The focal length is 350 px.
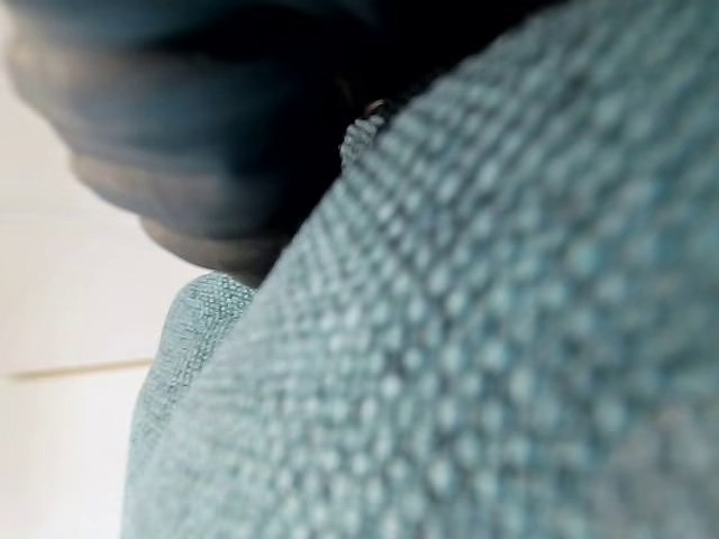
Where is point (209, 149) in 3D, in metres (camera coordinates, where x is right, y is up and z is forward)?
(-0.021, 0.022, 0.056)

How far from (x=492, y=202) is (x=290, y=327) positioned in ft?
0.124

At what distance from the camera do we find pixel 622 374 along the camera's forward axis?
4.2cm

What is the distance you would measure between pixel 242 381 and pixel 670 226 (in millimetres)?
68

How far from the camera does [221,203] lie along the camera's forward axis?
0.064 meters

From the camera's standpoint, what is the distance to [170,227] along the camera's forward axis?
7.3cm

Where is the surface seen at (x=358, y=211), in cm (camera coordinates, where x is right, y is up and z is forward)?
(0.3, 1.3, 5.8)

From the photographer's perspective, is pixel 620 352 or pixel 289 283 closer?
pixel 620 352

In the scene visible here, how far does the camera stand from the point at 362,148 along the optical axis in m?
0.065

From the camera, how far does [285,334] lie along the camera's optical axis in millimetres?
63

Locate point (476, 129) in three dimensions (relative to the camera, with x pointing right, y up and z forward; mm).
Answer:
(18, 21, 47)

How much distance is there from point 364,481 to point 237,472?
0.085ft

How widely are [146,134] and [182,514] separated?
71 millimetres

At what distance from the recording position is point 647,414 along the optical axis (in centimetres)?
4.1

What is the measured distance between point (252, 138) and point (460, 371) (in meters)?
0.046

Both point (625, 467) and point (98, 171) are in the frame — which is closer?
point (625, 467)

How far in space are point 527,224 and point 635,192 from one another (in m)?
0.010

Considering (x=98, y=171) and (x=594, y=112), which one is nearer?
(x=594, y=112)

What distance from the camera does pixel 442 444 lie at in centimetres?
4.6

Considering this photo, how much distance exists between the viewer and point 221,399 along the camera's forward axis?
75 millimetres

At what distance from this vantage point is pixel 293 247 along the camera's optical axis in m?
0.068
